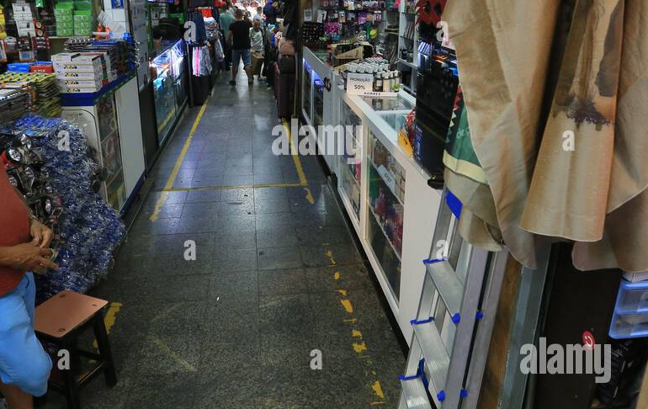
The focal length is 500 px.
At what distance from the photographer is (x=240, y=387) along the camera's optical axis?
9.88 feet

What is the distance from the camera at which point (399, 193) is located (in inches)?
136

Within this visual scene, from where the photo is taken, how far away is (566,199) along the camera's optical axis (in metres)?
1.01

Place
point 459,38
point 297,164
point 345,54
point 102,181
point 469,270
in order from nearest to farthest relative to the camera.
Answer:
1. point 459,38
2. point 469,270
3. point 102,181
4. point 345,54
5. point 297,164

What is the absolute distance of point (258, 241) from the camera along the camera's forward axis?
15.5 ft

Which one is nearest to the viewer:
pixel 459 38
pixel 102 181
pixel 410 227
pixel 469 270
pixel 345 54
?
pixel 459 38

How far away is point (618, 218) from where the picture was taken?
1170mm

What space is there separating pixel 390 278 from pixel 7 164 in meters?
2.63

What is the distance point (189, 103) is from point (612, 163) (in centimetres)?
1000

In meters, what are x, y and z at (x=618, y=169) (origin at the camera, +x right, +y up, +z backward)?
(0.59, 0.07, -1.01)

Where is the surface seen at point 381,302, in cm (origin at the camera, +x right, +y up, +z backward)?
(43, -73, -382)

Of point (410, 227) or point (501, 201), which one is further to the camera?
point (410, 227)

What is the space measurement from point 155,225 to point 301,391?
2703 millimetres

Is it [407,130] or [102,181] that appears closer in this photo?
[407,130]

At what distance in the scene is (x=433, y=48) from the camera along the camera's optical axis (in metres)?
2.70

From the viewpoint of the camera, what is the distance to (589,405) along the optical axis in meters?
1.89

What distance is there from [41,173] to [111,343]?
1.23 metres

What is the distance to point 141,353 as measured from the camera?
3277 millimetres

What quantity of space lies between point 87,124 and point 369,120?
2432 mm

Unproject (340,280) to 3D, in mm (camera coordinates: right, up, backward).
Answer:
(133, -617, -4126)

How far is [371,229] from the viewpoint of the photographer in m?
4.27

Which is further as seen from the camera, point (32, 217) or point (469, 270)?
point (32, 217)

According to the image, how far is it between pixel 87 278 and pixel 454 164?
3.21 m
